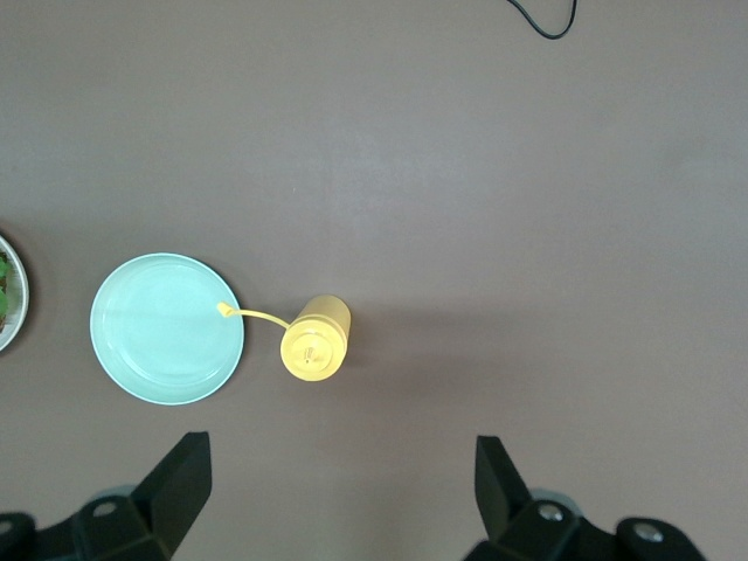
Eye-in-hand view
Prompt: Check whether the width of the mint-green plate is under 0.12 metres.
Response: No.

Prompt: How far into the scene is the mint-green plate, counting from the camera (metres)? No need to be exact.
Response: 0.60 metres.

